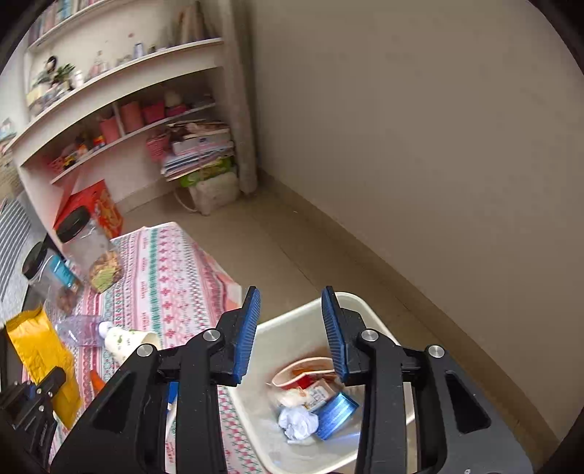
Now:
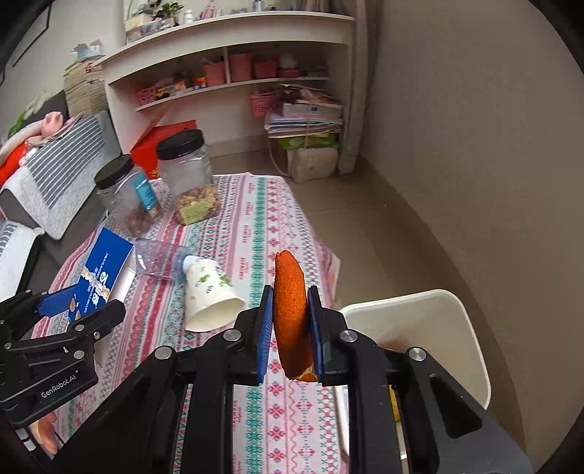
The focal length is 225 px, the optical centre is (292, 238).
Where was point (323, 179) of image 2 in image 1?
[231, 204]
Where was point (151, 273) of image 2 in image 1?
[85, 343]
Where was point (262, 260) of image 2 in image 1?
[158, 311]
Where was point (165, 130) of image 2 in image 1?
[79, 197]
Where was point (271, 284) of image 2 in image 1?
[168, 332]
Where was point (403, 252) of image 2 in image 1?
[320, 253]
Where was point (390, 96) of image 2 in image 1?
[272, 104]
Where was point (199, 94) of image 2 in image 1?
[101, 154]
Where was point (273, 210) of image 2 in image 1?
[164, 259]
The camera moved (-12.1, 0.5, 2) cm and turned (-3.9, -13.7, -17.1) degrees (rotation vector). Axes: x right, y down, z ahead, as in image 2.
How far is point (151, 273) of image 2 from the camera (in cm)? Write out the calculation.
In image 1: (85, 343)
Lens distortion: too large to triangulate
Depth ≈ 30.3 cm
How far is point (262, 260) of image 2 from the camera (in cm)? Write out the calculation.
In image 1: (158, 311)
Lens distortion: too large to triangulate
Depth ≈ 35.0 cm
